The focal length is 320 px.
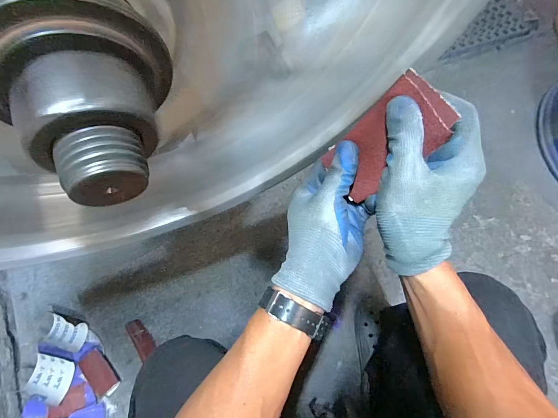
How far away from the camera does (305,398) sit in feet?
2.33

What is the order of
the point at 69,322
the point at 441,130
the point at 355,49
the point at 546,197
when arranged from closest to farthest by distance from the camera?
the point at 441,130 < the point at 355,49 < the point at 69,322 < the point at 546,197

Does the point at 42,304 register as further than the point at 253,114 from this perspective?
Yes

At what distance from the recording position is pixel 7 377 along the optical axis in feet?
2.13

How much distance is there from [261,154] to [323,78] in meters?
0.11

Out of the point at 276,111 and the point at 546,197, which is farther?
the point at 546,197

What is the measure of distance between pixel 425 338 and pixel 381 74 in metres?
0.25

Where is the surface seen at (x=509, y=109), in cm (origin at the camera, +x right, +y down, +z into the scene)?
(67.0, -29.2, 95.3)

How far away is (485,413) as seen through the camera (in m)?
0.28

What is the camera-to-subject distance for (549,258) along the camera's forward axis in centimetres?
82.9

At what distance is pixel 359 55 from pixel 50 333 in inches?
33.18

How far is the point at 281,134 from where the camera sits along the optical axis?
1.253ft

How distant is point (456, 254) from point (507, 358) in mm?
596

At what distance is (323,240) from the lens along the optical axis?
0.30 metres

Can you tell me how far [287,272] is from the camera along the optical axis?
1.002 feet

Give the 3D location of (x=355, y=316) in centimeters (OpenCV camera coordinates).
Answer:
(18.0, 25.3, 76.7)

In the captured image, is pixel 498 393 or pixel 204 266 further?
pixel 204 266

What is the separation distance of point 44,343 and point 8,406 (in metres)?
0.12

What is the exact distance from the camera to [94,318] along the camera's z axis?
2.411ft

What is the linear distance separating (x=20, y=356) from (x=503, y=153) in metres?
1.30

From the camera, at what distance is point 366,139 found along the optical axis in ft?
1.05

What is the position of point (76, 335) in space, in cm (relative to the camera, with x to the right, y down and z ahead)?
(-46.4, 28.9, 71.7)

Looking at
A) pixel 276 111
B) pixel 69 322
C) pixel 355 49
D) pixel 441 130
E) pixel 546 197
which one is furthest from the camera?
pixel 546 197
